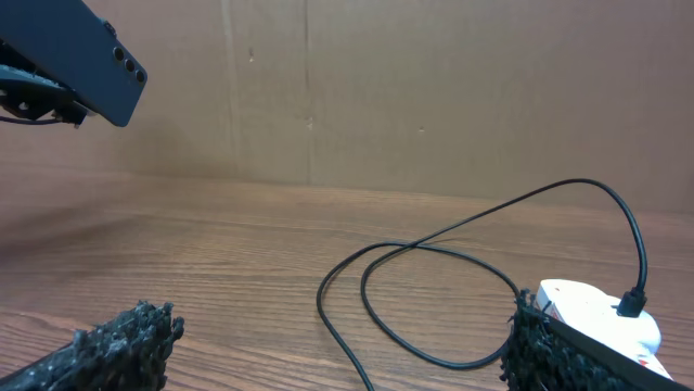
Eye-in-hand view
the point at <480, 284> camera depth:
40.4 cm
the point at <71, 135> vs the cardboard wall at pixel <435, 88> closest:
the cardboard wall at pixel <435, 88>
depth at the point at <619, 323>:
27.0 cm
the point at <657, 260> camera depth:
44.5 cm
the point at <107, 299>-to-point at <193, 115> depth gap:
27.7 cm
the point at <345, 326> z-depth:
34.5 cm
